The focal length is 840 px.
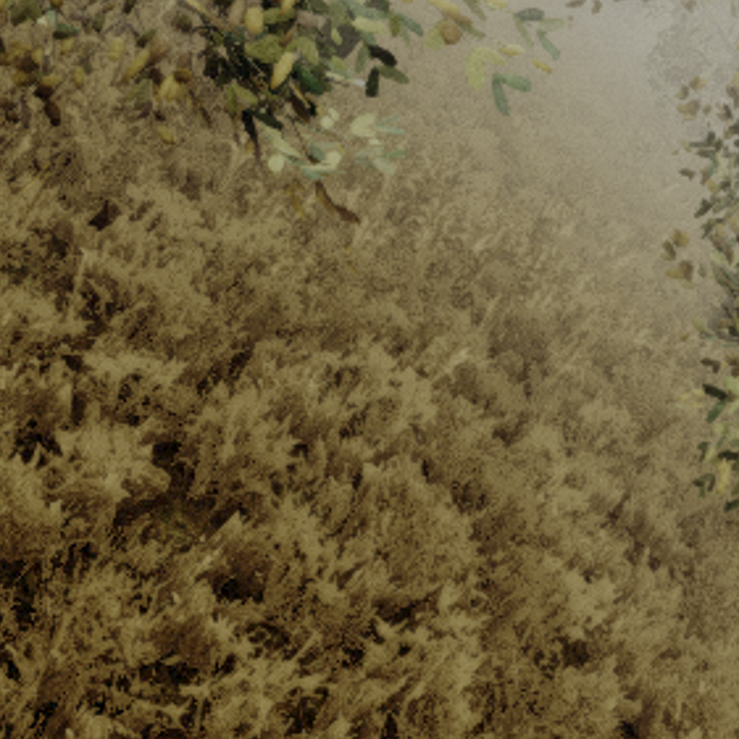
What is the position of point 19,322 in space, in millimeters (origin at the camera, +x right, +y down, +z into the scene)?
(-1694, -289, 4723)

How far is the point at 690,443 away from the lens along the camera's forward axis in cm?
701

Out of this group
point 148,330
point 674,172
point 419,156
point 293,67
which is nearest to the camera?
point 293,67

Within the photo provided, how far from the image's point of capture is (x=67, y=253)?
5919 mm

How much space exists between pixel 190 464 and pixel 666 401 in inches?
194

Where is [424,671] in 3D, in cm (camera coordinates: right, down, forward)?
(31, 138, 427)

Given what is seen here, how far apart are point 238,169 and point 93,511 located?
3.52m

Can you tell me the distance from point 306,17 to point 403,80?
678 millimetres

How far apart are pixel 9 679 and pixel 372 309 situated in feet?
10.2

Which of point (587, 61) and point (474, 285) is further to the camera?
point (587, 61)

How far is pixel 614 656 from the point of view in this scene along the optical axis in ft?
17.1

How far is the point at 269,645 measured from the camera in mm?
4516

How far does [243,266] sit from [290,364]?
0.86m

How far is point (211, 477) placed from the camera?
4890 millimetres

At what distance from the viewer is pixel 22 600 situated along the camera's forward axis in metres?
4.13

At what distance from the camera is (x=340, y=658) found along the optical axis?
4433 mm

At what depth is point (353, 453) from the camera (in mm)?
5371

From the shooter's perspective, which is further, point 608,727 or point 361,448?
point 361,448

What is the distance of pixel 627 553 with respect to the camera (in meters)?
6.52

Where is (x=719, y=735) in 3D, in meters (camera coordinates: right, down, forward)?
(1.96, 2.00, 4.75)

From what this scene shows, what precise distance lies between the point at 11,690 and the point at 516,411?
3.78 metres

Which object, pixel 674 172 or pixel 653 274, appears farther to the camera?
pixel 674 172

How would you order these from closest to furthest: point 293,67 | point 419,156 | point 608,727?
point 293,67
point 608,727
point 419,156
